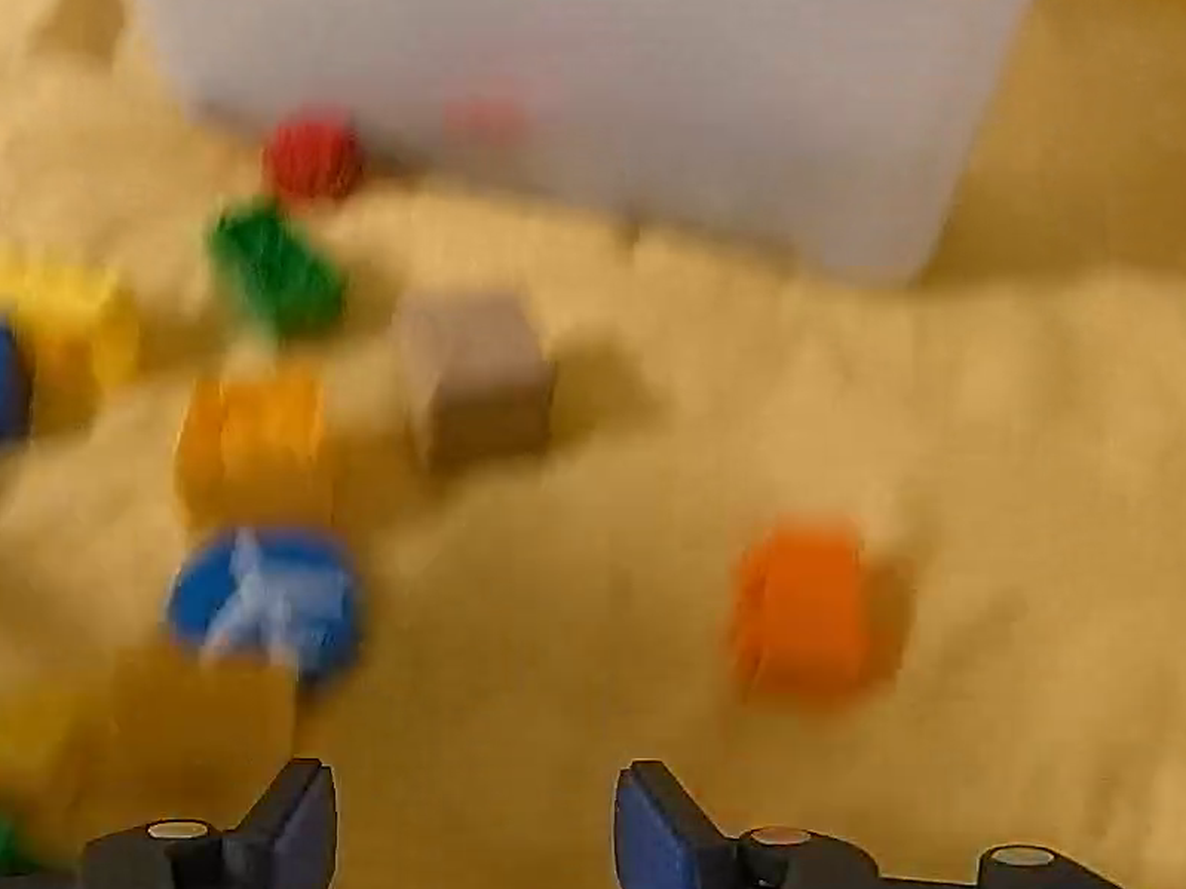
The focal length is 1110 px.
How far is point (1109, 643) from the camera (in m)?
0.212
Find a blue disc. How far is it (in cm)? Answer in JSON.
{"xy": [269, 600], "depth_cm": 22.0}
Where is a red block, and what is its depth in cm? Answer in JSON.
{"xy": [316, 155], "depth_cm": 29.7}
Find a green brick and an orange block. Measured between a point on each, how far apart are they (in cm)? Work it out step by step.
Green brick: pixel (276, 266), depth: about 26.8 cm
Orange block: pixel (803, 610), depth: about 20.8 cm
Offset across the image: about 13.9 cm
Depth offset = 26.8 - 20.8 = 6.0 cm
Distance = sqrt(offset across the image^2 + depth offset^2) = sqrt(13.9^2 + 6.0^2) = 15.1 cm
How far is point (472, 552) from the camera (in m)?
0.234
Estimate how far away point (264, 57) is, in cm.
29.2
